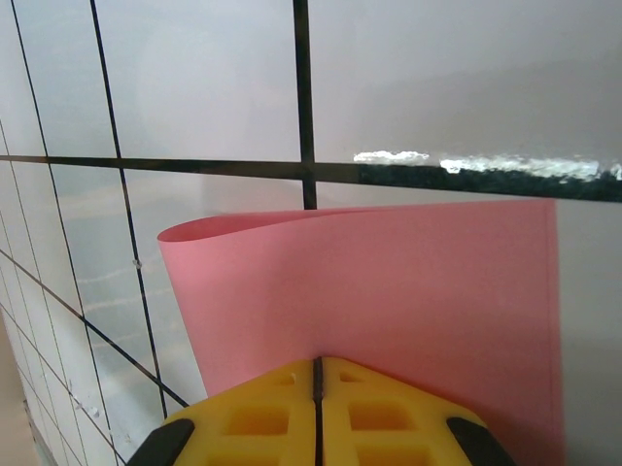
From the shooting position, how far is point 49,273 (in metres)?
0.278

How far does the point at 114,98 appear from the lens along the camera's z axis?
0.139 metres

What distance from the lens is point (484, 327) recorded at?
0.065 m

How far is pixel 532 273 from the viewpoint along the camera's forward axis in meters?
0.057

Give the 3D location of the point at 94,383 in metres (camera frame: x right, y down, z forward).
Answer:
(-0.149, 0.101, 0.262)

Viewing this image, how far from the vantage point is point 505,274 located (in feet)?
0.197

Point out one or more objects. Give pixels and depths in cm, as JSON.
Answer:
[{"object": "glossy desk", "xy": [193, 78], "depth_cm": 10.3}]

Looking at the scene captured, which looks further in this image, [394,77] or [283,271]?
[283,271]

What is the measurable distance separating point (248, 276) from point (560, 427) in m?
0.069

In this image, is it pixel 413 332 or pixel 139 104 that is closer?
pixel 413 332

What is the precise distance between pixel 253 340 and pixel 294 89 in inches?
2.52

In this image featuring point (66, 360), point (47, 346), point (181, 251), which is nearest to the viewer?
point (181, 251)

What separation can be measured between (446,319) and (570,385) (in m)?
0.020

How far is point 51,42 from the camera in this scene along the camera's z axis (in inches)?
6.63

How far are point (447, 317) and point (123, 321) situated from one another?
6.69 inches

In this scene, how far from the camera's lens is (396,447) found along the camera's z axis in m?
0.057

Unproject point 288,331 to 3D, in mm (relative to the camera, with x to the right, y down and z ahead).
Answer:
(-6, 23, 94)

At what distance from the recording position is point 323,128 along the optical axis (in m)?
0.077
